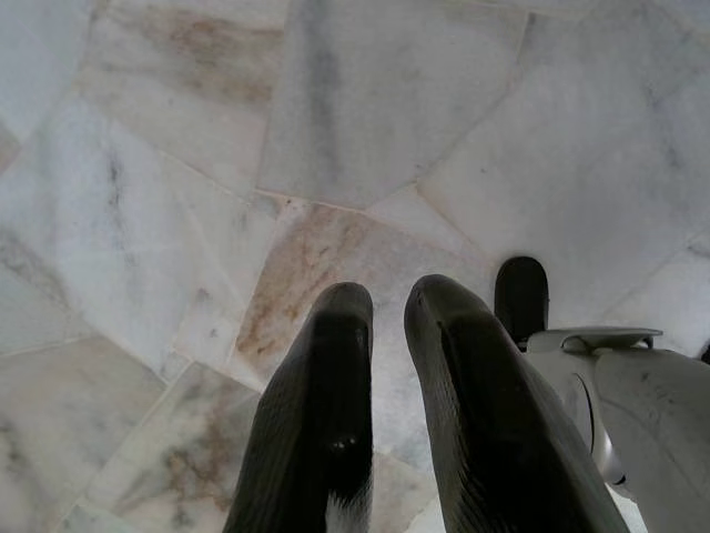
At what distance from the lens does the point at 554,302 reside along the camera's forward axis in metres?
0.639

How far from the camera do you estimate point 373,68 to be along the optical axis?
2.149 ft

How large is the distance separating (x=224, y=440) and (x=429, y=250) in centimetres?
44.9

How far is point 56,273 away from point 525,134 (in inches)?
30.90

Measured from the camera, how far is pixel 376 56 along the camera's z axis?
65.3 cm

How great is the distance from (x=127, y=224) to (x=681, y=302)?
0.839 metres

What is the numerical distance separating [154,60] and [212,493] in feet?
2.316

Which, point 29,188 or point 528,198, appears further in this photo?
point 29,188

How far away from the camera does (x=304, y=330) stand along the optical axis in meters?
0.079

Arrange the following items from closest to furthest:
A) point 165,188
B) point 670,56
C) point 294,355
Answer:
point 294,355
point 670,56
point 165,188

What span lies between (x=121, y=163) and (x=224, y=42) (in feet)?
0.839

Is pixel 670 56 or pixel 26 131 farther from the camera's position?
pixel 26 131

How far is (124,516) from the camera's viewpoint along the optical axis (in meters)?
0.769

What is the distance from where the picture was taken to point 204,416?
0.732 meters

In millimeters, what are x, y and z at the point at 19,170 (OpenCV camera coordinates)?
(-576, -162, 764)

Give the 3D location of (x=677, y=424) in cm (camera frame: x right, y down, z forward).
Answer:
(14.5, 7.2, 20.4)

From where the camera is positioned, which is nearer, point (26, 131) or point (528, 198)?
point (528, 198)

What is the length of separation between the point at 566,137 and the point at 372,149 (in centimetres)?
27.1

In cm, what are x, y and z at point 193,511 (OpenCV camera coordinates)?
(-27.4, 40.9, 74.7)

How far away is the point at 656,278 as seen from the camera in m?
0.617

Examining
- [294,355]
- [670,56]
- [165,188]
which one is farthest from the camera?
[165,188]

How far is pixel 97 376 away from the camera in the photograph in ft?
2.496

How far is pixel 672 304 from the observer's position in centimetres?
61.6
